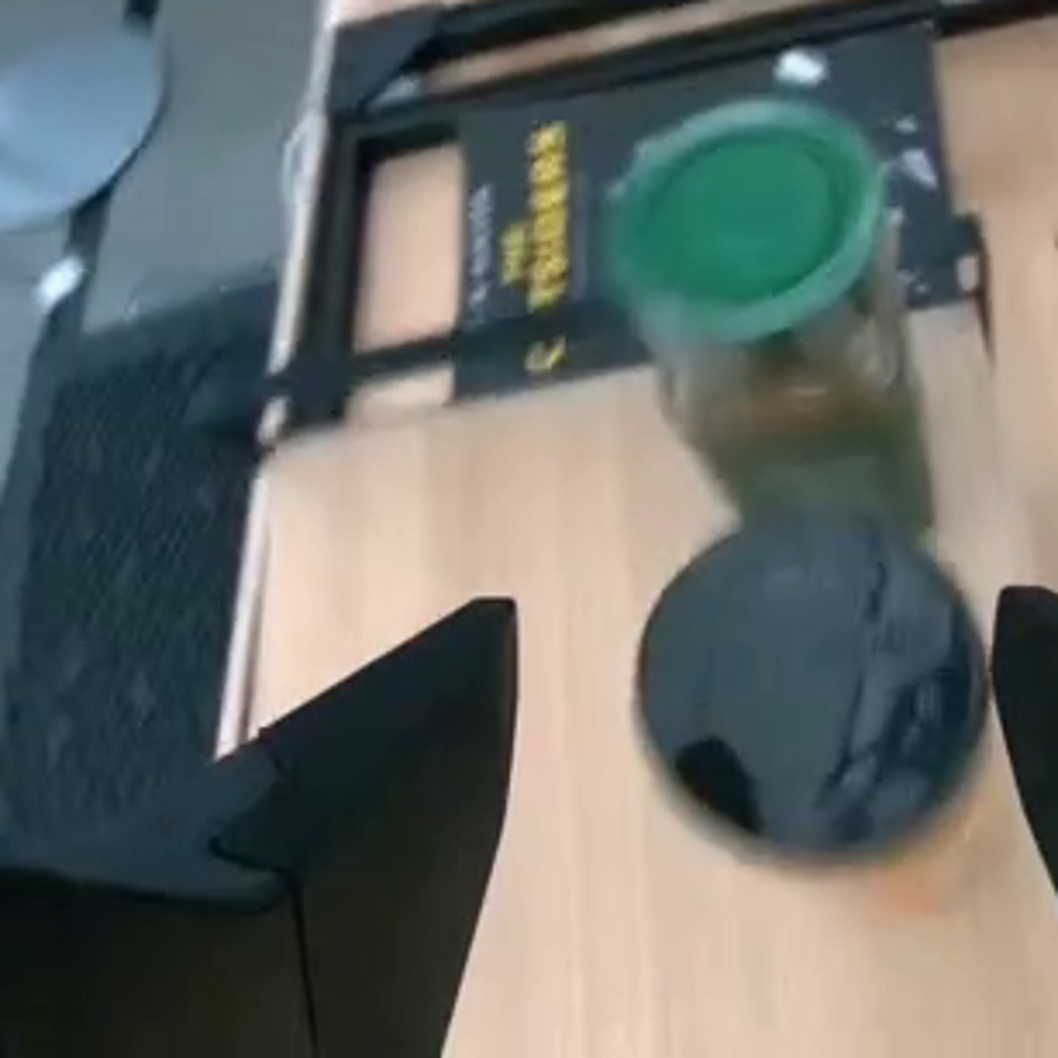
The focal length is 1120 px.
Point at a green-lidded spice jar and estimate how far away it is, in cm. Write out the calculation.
Pixel: (749, 211)
Endpoints: (644, 339), (901, 305)
Size in pixels = √((901 − 644)² + (339 − 305)²) = 259 px
Real size ≈ 4.3 cm
Distance = focal length × real size / size in pixels = 1120 × 4.3 / 259 = 18.6 cm
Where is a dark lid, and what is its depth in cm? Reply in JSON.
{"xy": [811, 656], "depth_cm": 14.5}
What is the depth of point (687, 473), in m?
0.276
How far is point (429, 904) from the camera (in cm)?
7.7
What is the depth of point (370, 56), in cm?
55.2
